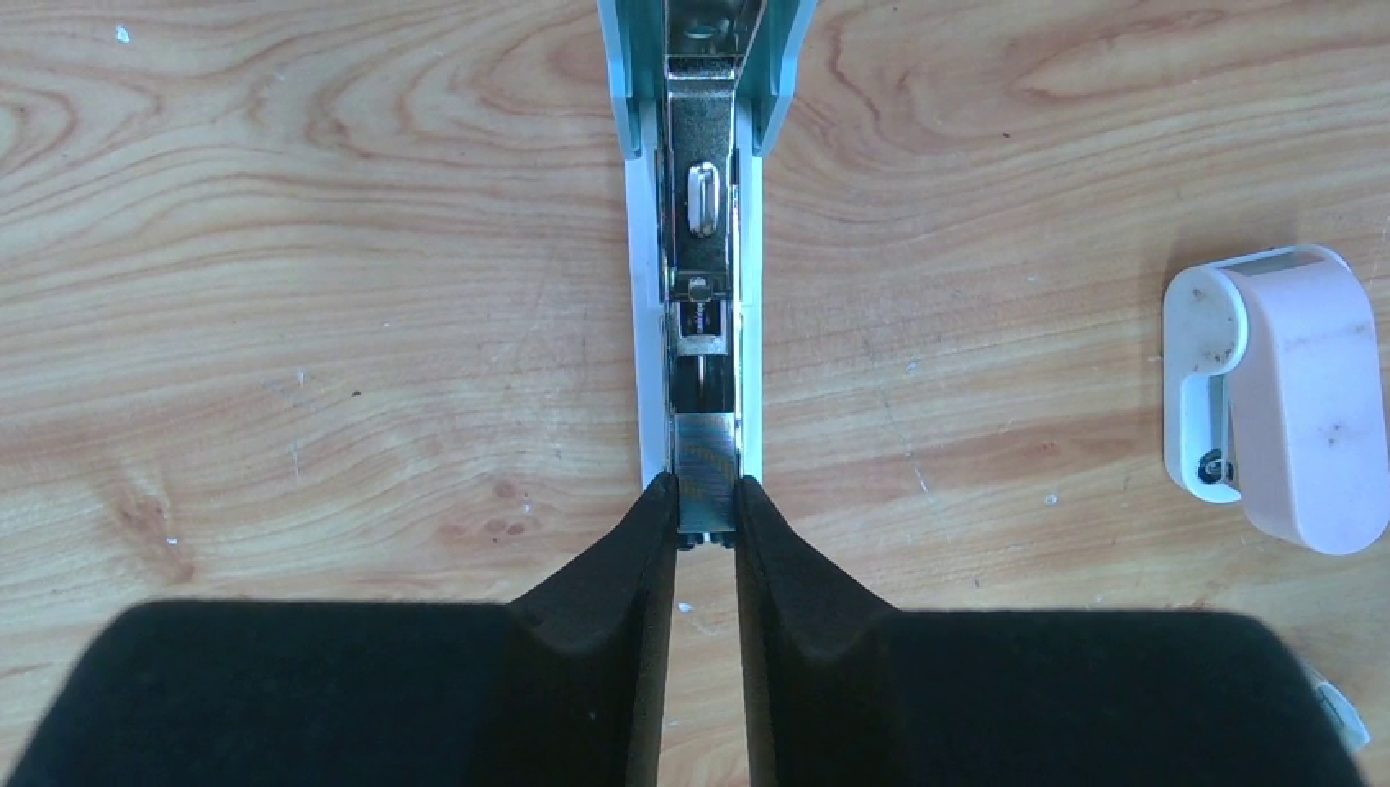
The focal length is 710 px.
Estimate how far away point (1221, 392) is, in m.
0.170
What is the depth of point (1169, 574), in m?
0.200
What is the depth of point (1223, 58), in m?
0.160
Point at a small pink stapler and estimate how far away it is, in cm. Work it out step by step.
Location: (1271, 356)
Endpoints: (1276, 250), (1276, 535)
Size in pixels = 535 − 250 = 285 px
True size ≈ 6.5 cm
Depth = focal length × true size / size in pixels = 710 × 6.5 / 285 = 16.2 cm
